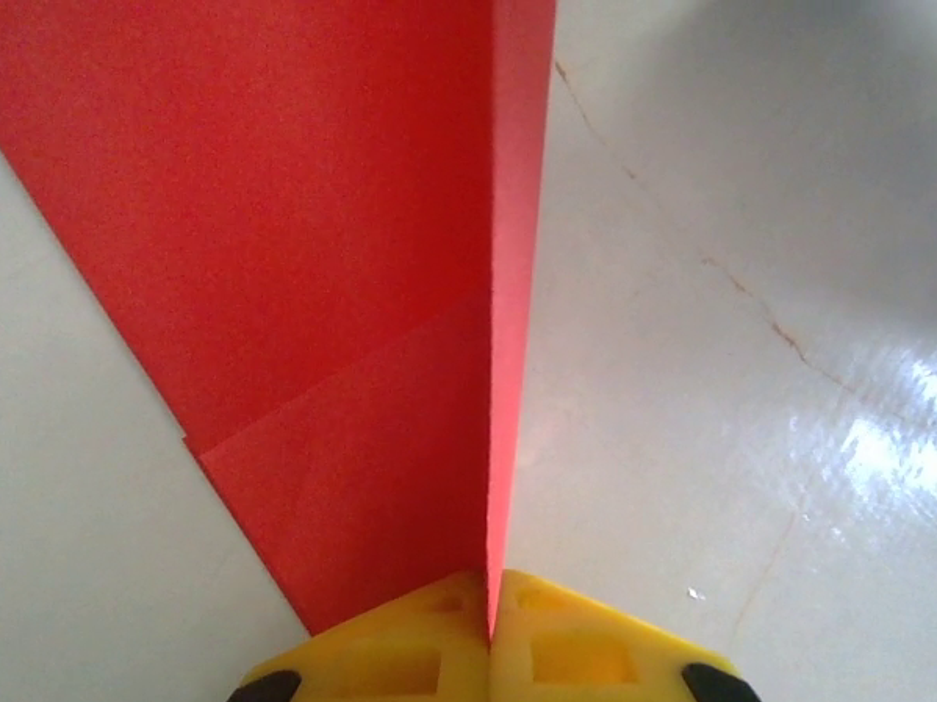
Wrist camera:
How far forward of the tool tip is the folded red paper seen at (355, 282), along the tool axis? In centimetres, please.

1.8 cm

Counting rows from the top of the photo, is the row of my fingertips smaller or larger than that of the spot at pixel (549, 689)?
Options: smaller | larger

smaller

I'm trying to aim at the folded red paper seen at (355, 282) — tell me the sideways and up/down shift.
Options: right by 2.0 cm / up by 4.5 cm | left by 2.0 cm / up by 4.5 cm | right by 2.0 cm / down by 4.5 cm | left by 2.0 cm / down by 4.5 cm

left by 2.0 cm / up by 4.5 cm

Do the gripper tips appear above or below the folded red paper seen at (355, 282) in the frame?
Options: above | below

below

